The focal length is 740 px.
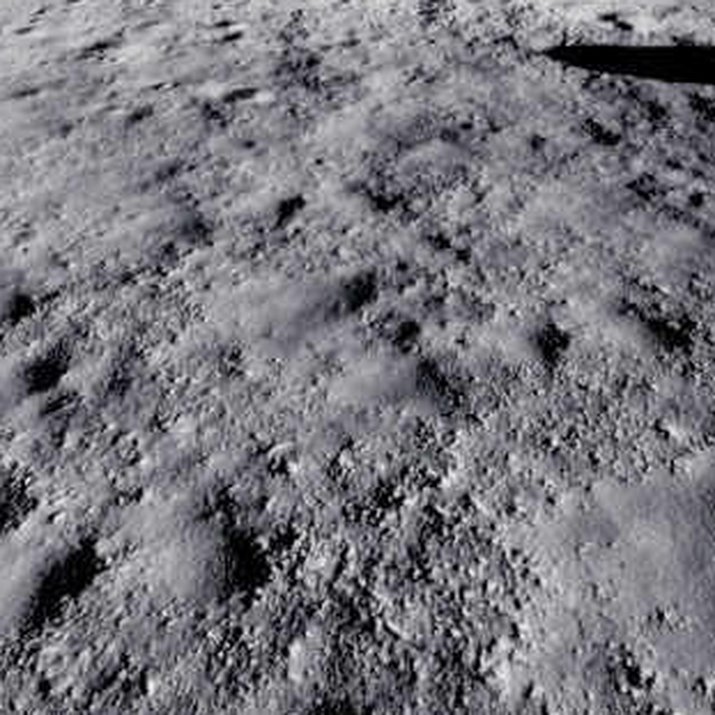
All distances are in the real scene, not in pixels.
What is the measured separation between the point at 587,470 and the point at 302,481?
191 centimetres

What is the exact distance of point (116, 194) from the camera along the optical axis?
31.5 ft

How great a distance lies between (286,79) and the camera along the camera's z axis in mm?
13774

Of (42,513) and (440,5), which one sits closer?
(42,513)

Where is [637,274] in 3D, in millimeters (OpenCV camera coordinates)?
(2793, -779, 7264)

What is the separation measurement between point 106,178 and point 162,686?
769cm

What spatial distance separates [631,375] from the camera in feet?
18.7

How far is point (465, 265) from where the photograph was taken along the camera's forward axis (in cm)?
765

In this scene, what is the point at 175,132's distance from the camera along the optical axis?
451 inches

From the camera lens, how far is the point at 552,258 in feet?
25.2

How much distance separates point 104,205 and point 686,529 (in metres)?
7.57

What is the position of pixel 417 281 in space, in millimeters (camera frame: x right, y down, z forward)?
(619, -682, 7392)

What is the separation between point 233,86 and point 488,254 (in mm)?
7215

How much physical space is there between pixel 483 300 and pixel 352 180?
356 cm

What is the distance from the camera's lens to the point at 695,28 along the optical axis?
18.1m

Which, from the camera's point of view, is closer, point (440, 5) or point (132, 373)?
point (132, 373)

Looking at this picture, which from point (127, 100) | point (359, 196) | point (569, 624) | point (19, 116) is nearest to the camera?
point (569, 624)

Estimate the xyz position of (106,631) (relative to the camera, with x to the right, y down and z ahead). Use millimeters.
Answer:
(-1355, 1509, 3973)

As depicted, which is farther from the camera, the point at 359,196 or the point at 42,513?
the point at 359,196

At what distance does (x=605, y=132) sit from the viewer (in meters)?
11.6

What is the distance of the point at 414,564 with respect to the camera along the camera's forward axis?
4.14m

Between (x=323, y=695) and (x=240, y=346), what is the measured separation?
3595 mm

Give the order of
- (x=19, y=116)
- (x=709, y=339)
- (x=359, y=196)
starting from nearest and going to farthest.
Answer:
1. (x=709, y=339)
2. (x=359, y=196)
3. (x=19, y=116)
